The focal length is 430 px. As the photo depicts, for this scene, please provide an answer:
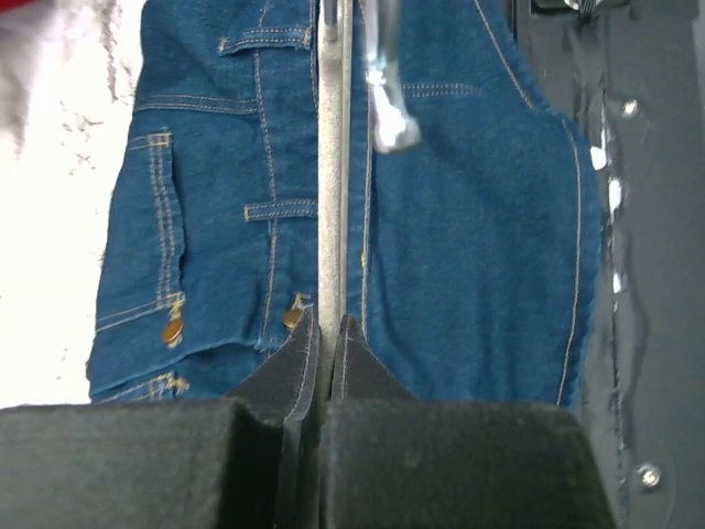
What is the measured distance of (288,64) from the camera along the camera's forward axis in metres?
0.260

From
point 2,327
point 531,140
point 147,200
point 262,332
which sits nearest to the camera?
point 262,332

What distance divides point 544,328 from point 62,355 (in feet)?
1.150

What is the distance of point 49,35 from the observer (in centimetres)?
38.8

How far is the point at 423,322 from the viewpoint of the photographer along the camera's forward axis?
0.290 meters

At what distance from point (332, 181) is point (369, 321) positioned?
17.7 centimetres

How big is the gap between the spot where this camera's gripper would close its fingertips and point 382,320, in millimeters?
137

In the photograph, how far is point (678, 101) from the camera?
11.71 inches

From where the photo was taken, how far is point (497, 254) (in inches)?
11.58

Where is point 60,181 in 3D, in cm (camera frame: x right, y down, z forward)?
(-24.6, -7.4, 35.6)

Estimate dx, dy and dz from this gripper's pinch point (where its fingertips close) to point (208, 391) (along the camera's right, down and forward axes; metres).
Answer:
(-0.075, 0.049, 0.089)

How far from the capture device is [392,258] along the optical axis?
298 mm

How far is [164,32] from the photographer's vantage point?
0.909ft

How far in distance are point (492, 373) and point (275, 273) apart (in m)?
0.157

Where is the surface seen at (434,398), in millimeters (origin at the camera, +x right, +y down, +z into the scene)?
(51, 83, 279)

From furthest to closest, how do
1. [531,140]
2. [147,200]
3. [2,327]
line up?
1. [2,327]
2. [147,200]
3. [531,140]

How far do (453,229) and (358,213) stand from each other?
0.067 metres

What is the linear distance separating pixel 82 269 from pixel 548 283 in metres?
0.347

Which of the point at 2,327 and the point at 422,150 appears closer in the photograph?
the point at 422,150

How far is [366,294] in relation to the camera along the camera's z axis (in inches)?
11.20

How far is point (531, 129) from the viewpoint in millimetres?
276

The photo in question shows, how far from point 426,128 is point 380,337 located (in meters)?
0.146

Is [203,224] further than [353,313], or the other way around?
[203,224]

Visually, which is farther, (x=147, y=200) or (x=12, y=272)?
(x=12, y=272)

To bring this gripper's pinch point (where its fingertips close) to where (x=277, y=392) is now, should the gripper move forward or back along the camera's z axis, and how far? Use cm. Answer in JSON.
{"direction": "back", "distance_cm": 6.9}

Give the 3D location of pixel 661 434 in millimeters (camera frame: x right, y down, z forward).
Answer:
(186, 100, 259)

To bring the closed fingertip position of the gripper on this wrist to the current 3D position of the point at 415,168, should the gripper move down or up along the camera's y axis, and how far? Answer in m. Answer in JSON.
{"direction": "up", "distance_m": 0.091}
